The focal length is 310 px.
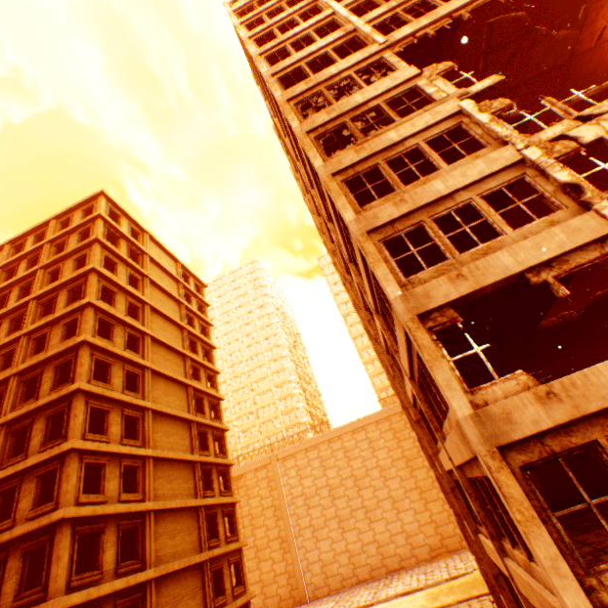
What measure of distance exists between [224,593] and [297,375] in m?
50.5

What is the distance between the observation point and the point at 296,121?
1295cm

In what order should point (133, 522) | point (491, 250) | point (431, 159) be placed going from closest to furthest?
1. point (491, 250)
2. point (431, 159)
3. point (133, 522)

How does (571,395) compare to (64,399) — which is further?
(64,399)

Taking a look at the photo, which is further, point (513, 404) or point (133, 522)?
point (133, 522)

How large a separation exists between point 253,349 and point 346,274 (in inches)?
2192

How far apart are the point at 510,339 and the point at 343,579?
4473 centimetres

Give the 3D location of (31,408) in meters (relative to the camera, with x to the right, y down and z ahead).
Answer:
(-14.84, 5.68, 16.91)

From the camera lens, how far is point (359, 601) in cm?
3279

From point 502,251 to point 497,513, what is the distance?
6.38m

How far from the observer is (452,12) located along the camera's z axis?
13.3 metres

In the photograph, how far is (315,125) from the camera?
12.4m

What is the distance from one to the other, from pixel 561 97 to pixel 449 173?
16617 mm

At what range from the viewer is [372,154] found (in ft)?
34.7

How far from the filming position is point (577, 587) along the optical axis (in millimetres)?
4599

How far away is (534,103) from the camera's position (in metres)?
18.3

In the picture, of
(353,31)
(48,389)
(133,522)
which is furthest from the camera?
(48,389)

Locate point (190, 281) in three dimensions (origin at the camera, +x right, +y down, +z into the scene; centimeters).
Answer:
(-1317, -263, 3606)

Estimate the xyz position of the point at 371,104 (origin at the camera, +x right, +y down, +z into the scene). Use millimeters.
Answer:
(2605, -7670, 12087)

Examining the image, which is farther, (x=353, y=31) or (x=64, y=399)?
(x=64, y=399)

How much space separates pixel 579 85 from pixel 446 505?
4521 cm

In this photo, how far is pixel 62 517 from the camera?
13.2 metres

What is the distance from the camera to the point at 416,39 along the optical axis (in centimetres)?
1343
